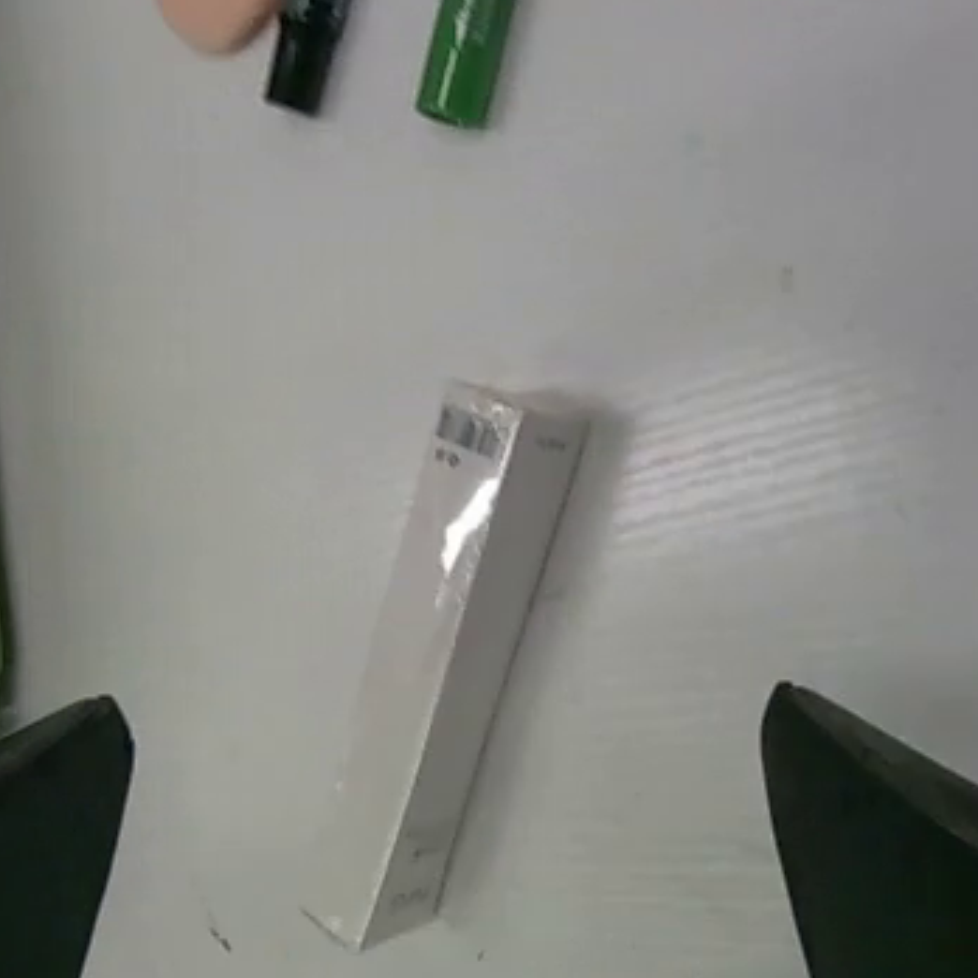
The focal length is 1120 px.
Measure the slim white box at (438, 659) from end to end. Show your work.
True size ~ 16.5 cm
Endpoints: (349, 943), (520, 399)
Size in the image = sqrt((520 - 349)**2 + (943 - 399)**2) = 570 px
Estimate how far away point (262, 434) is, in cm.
37.6
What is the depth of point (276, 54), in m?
0.343
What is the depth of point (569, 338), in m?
0.310
